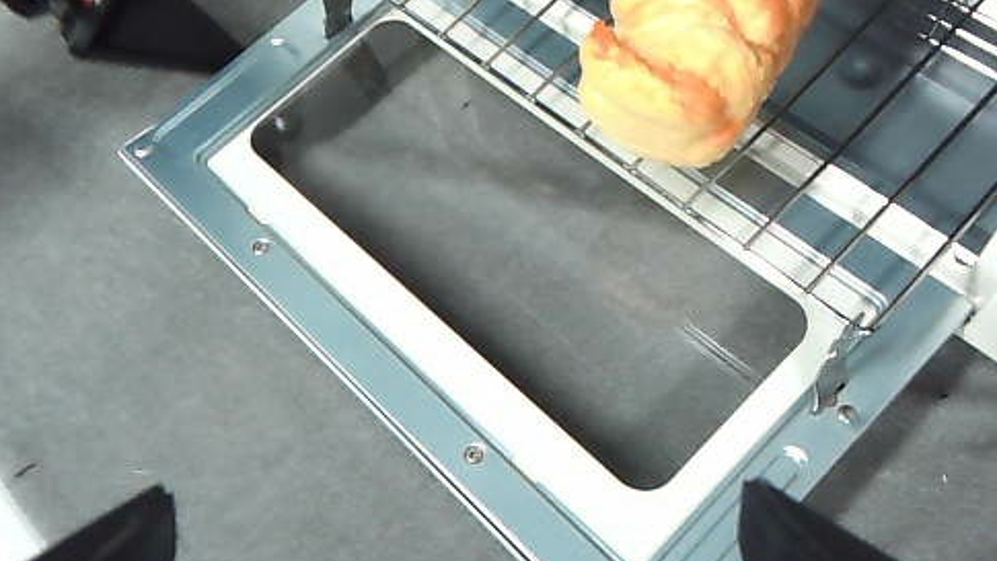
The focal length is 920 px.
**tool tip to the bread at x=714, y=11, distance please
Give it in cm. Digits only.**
20.3

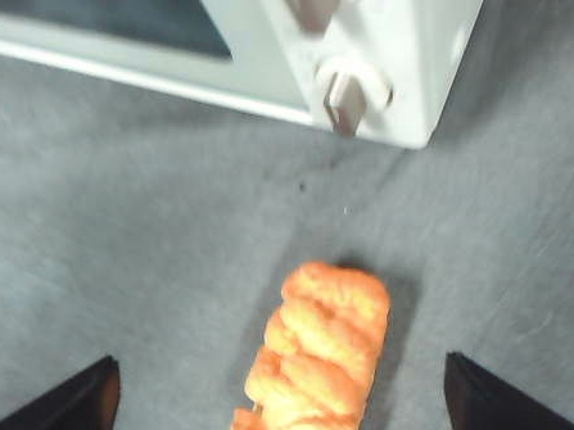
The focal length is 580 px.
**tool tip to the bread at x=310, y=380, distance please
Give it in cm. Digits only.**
14.7

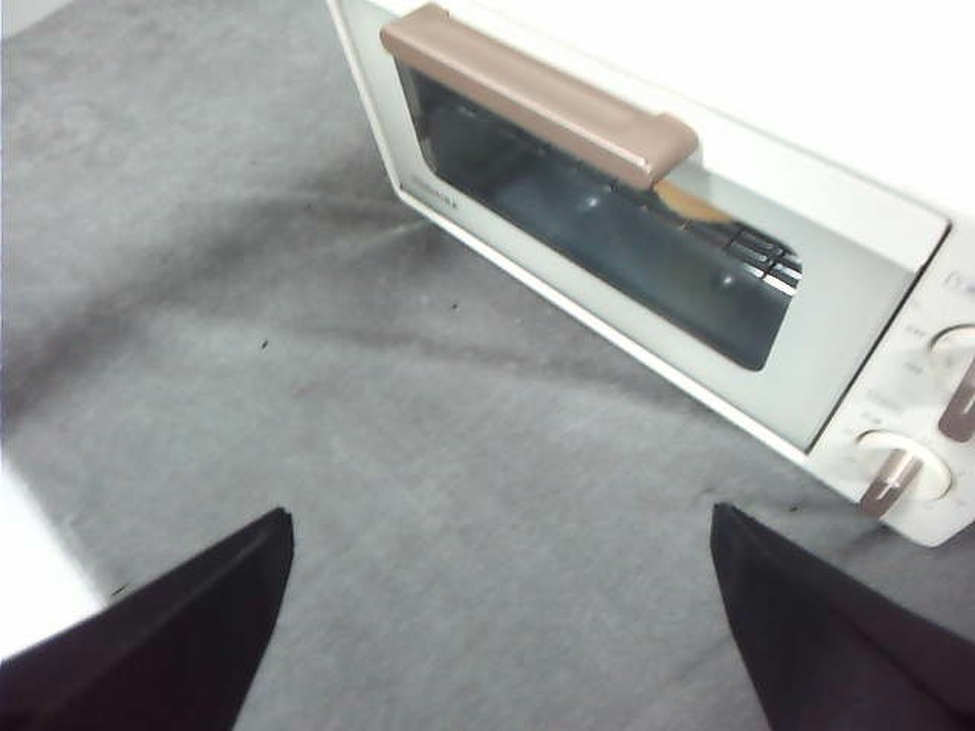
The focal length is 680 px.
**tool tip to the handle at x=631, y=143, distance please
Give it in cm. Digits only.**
15.5

